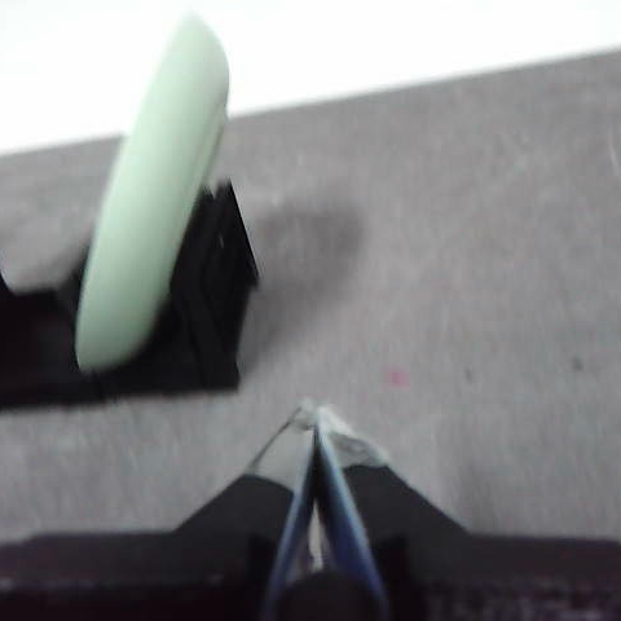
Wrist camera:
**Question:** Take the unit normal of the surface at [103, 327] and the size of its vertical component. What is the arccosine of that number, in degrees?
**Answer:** 62

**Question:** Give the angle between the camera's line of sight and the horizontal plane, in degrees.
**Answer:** 36

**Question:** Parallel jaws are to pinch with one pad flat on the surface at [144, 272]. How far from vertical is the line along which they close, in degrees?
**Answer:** 67

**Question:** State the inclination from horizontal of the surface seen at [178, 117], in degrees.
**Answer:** 79

